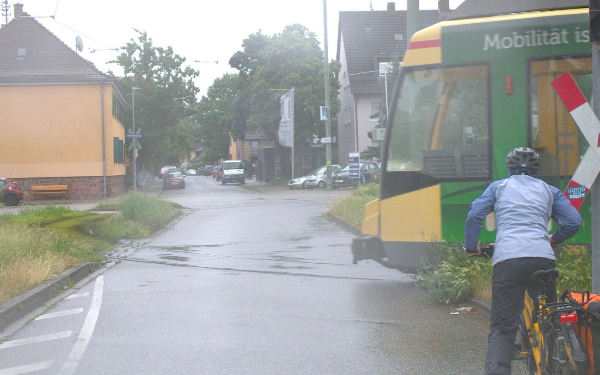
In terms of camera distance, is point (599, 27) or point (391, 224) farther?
point (391, 224)

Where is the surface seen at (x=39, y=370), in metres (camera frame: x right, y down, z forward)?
(-1.94, 1.35, 8.74)

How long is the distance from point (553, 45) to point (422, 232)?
2.47 m

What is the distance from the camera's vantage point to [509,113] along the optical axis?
40.5 feet

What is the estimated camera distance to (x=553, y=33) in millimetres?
12105

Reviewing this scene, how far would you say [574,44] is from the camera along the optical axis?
12.0 m

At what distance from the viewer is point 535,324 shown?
675 centimetres

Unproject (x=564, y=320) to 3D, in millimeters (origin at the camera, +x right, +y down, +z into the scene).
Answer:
(1352, 672, 6003)

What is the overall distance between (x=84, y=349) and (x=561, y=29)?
5973 millimetres

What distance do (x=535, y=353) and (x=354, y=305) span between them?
17.5ft

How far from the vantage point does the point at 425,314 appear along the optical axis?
1188 cm

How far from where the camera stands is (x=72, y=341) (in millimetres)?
8920

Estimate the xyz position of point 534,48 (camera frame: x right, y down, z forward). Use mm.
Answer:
(2430, -1428, 12175)

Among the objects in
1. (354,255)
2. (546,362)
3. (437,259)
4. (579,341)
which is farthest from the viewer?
(354,255)

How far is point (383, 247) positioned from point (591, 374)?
7309 mm

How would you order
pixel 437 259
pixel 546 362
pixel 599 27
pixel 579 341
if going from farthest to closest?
pixel 437 259, pixel 599 27, pixel 546 362, pixel 579 341

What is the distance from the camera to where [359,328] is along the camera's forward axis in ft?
34.7

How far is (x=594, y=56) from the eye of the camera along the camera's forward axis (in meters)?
12.0

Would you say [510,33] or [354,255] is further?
[354,255]

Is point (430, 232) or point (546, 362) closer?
point (546, 362)

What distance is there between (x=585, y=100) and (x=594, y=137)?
7.51 ft

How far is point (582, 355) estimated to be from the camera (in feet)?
19.6

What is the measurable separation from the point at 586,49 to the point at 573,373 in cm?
661
